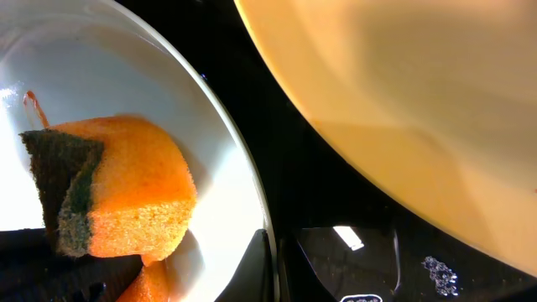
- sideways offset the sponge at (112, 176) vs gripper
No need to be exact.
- Roughly 0.05 meters to the left for the sponge at (112, 176).
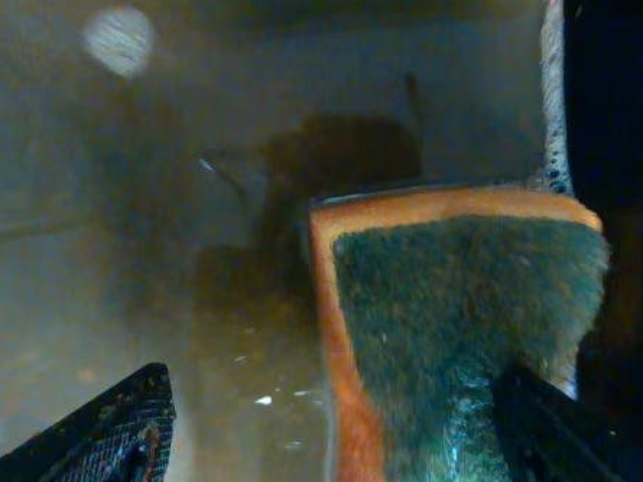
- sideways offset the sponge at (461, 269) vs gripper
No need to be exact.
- Roughly 0.02 meters to the right for the sponge at (461, 269).
